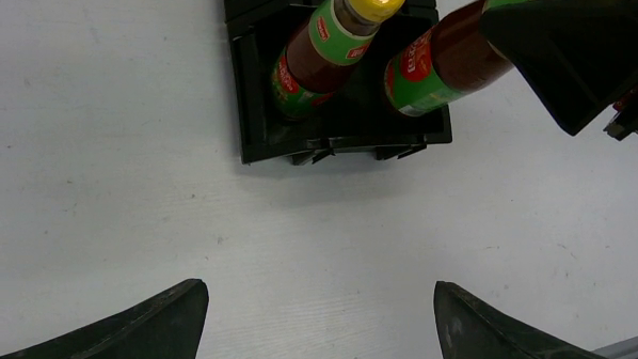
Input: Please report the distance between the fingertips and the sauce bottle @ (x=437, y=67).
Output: 19.8 centimeters
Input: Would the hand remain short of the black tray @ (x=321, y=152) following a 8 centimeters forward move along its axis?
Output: yes
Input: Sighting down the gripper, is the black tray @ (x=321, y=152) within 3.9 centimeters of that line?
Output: no
